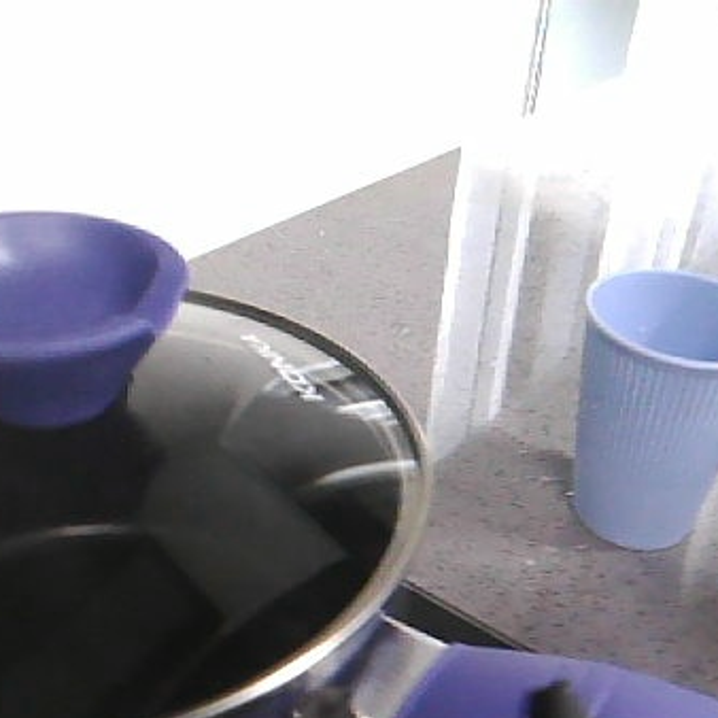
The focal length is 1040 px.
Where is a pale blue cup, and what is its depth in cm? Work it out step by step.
Location: (663, 436)
Edges: (668, 545), (689, 272)
Apparent size = √((689 - 668)² + (545 - 272)²) = 274 px
Real size ≈ 12.0 cm
Depth = focal length × real size / apparent size = 1040 × 12.0 / 274 = 45.5 cm
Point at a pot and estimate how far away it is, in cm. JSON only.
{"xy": [204, 563], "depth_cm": 22.5}
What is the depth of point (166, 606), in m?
0.220
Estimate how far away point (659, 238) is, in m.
0.723
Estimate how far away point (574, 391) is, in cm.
56.4
